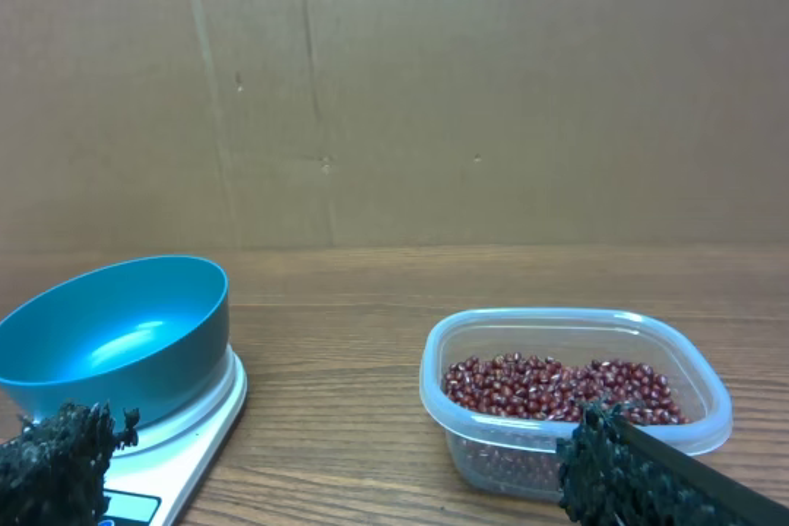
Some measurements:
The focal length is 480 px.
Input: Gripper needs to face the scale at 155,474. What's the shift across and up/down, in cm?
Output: The offset is 12.3 cm left and 17.9 cm down.
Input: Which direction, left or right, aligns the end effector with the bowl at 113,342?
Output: Left, I think.
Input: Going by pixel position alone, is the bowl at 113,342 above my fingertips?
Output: Yes.
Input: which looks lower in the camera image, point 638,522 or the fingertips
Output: Point 638,522 is lower in the camera image.
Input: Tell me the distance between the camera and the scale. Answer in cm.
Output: It's about 30.2 cm away.
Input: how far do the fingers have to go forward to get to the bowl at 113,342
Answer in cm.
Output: Around 26.7 cm forward.
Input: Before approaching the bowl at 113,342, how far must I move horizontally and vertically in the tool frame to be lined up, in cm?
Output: To center the bowl at 113,342 on the tool axis, the gripper moves 20.2 cm left and 16.1 cm down.
